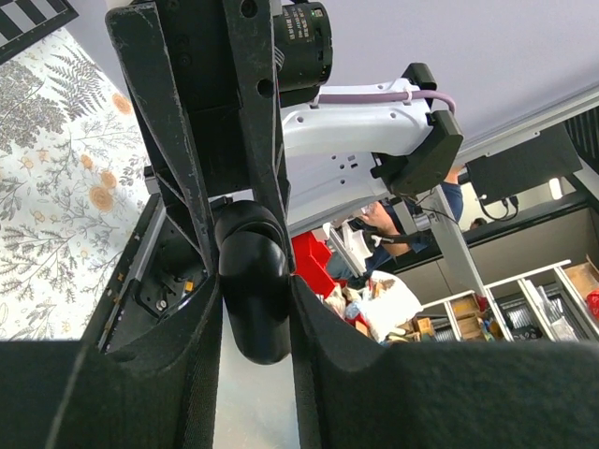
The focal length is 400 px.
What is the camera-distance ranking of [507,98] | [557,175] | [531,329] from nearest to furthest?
[507,98] → [557,175] → [531,329]

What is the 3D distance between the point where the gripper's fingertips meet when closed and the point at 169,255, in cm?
46.6

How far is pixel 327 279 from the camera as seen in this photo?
3.422 ft

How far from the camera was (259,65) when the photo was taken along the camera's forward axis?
0.564ft

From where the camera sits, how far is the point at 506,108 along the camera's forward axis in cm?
80.3

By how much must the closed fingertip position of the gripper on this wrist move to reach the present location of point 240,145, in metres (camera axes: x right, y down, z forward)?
(-0.012, -0.056, 0.033)

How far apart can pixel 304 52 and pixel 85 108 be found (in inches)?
17.69

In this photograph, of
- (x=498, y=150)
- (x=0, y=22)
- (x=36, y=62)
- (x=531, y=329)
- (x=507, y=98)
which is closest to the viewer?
(x=0, y=22)

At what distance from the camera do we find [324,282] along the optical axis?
1.049 meters

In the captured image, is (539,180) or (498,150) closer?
(498,150)

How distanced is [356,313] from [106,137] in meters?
3.224

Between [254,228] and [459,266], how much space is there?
1045mm

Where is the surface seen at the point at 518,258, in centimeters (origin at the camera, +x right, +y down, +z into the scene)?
(229.9, 36.5, 445.1)

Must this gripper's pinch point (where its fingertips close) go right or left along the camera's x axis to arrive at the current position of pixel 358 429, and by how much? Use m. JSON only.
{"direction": "right", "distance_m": 0.022}

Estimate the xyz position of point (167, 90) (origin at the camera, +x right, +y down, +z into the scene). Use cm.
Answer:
(-5.6, -5.6, 16.4)

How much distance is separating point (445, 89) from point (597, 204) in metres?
4.577

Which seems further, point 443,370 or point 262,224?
point 262,224

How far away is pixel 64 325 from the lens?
40.7cm

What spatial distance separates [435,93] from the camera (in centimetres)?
41.5

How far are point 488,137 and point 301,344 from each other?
0.855m

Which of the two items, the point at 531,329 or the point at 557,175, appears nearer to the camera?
the point at 557,175

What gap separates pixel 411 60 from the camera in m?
0.737

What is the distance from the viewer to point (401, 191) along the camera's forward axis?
46.6cm

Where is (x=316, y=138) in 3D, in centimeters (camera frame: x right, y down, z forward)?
(1.4, -7.7, 36.5)

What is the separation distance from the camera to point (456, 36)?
713mm

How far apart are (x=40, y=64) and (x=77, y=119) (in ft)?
0.282

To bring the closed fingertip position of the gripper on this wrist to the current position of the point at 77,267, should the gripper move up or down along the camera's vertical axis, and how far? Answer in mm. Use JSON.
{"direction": "down", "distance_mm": 30}
